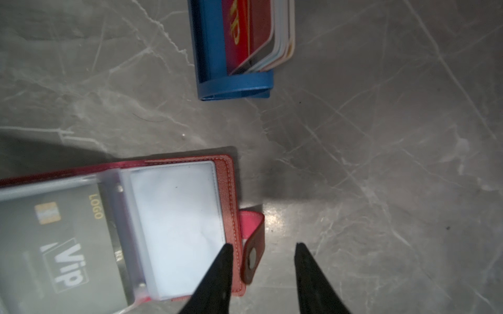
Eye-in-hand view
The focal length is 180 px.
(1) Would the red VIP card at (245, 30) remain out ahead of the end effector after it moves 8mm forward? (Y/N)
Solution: Y.
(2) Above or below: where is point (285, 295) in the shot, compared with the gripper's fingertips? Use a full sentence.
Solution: In the shot, point (285, 295) is below the gripper's fingertips.
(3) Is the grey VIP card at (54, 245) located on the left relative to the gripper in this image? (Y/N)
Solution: Y.
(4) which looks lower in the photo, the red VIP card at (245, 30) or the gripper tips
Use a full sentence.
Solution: The gripper tips are lower in the photo.
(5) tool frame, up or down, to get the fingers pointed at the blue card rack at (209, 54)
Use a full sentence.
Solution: In gripper coordinates, pointing straight at the blue card rack at (209, 54) requires the gripper to move up.
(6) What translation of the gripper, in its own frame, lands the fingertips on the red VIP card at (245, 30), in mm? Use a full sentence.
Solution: In the end effector's own frame, reaching the red VIP card at (245, 30) takes a move of 5mm left, 97mm up and 19mm forward.
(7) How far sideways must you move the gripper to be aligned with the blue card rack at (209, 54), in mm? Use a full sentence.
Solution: The lateral shift required before the jaws line up with the blue card rack at (209, 54) is 27mm left.
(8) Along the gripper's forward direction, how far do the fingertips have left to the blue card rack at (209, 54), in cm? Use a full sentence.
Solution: In the gripper's forward direction, the gap from the tips to the blue card rack at (209, 54) measures 4.6cm.
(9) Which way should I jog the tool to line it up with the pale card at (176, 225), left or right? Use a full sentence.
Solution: Compared with the jaws, the pale card at (176, 225) is off to the left.
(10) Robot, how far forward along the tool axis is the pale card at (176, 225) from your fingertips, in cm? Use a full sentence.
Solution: For the fingertips to be even with the pale card at (176, 225), the arm must advance 2.8cm.
